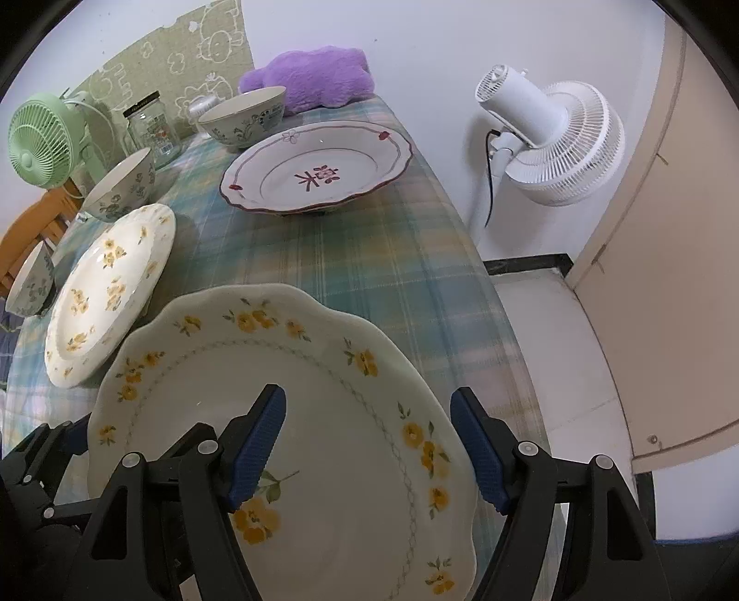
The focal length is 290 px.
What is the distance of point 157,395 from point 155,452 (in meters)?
0.035

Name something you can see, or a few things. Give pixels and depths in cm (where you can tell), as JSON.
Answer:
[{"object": "round yellow-flower plate", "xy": [106, 287]}, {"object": "white floor fan", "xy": [550, 139], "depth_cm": 34.8}]

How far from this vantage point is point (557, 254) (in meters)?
0.980

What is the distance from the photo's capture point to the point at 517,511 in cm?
4.8

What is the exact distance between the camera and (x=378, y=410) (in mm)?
113

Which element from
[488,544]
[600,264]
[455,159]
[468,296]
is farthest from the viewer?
[600,264]

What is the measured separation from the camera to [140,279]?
0.542ft

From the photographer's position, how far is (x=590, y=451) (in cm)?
69.3

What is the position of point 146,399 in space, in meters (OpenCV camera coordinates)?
(-0.129, 0.048, 0.124)

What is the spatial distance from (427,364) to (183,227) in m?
0.270

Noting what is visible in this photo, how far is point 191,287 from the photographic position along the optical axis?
197 mm

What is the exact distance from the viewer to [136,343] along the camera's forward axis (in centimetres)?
11.9

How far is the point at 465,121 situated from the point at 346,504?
0.704 metres

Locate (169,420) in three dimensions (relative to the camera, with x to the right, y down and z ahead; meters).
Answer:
(-0.112, 0.058, 0.125)

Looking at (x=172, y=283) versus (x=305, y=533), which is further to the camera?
(x=172, y=283)

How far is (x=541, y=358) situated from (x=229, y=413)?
3.402ft

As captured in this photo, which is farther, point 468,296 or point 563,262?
point 563,262

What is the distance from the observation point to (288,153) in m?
0.270
